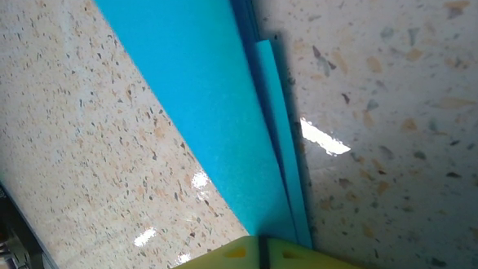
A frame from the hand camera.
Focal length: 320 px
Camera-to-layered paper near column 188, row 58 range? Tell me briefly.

8.2 cm from the camera.

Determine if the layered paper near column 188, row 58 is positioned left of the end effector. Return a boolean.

True

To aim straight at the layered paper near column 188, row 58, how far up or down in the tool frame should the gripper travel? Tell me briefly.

5.4 cm up in the tool frame.

